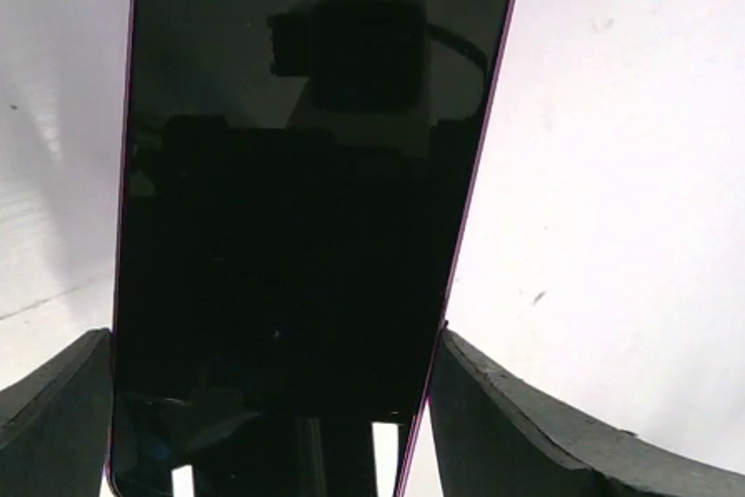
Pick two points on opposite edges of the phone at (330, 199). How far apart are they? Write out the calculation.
Actual size: about 6.8 cm
Opposite edges: (122, 179), (465, 212)
Apparent size = sqrt((465 - 122)^2 + (212 - 179)^2) = 345 px
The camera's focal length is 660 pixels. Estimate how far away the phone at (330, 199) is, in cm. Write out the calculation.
Depth = focal length * actual size / apparent size = 660 * 6.8 / 345 = 13.0 cm
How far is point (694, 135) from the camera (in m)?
0.255
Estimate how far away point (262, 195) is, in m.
0.129
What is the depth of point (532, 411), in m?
0.096
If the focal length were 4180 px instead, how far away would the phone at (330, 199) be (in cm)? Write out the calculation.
Depth = focal length * actual size / apparent size = 4180 * 6.8 / 345 = 82.4 cm
